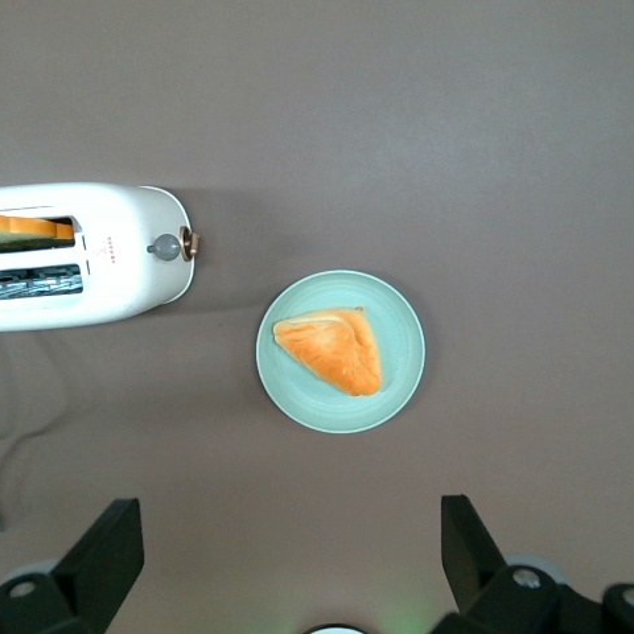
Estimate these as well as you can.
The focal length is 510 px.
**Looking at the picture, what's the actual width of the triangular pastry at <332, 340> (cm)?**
9.5

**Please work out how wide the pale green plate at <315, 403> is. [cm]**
20.0

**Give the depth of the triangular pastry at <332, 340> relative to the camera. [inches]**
22.7

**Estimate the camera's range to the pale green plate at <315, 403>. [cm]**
62.7

